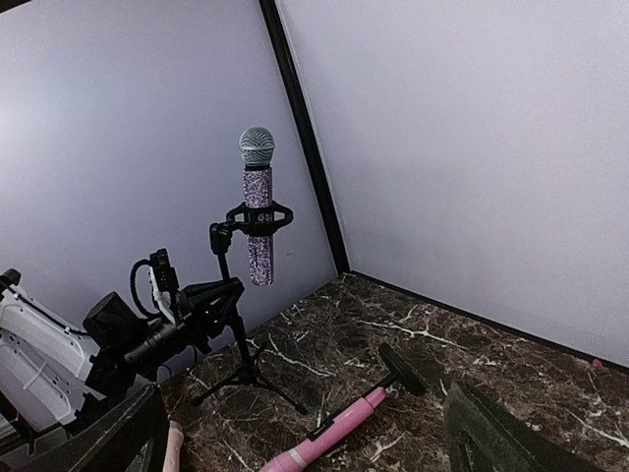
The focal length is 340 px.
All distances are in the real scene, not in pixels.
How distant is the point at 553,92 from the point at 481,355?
0.459m

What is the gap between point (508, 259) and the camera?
1.769 feet

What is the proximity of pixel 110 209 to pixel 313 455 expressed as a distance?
617mm

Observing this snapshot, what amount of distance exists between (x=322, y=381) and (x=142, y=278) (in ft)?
1.481

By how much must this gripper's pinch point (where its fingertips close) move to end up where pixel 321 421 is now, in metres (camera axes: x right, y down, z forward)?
(0.027, 0.262, 0.424)

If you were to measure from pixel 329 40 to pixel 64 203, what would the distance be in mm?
676

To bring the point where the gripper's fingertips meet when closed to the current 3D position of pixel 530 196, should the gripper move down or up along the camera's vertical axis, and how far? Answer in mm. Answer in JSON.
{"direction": "up", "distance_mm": 118}

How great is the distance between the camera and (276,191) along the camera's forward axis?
34.12 inches

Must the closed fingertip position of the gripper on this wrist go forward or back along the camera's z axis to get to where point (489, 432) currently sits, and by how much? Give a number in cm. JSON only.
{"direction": "back", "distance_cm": 2.7}

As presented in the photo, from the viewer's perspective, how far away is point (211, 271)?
0.801 metres

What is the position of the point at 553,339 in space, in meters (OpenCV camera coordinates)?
(0.473, 0.195, 0.502)

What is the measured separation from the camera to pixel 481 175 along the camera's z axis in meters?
0.524

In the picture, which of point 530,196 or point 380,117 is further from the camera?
point 380,117

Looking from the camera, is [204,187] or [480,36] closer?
[480,36]

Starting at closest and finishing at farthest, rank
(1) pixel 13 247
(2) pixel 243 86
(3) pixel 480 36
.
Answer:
(3) pixel 480 36
(1) pixel 13 247
(2) pixel 243 86

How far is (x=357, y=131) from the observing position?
734mm

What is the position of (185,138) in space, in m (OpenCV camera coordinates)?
(-0.274, -0.225, 0.712)

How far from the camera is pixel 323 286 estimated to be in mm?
931

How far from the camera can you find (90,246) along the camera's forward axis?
632mm

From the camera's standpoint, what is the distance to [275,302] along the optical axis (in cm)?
91.9

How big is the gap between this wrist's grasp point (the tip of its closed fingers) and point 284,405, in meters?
0.545

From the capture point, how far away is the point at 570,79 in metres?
0.326

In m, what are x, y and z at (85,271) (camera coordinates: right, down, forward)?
(-0.485, 0.076, 0.630)

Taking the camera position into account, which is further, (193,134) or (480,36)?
(193,134)

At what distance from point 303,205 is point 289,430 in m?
0.583

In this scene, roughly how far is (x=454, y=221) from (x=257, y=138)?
1.345ft

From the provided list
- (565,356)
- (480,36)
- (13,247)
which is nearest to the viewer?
(480,36)
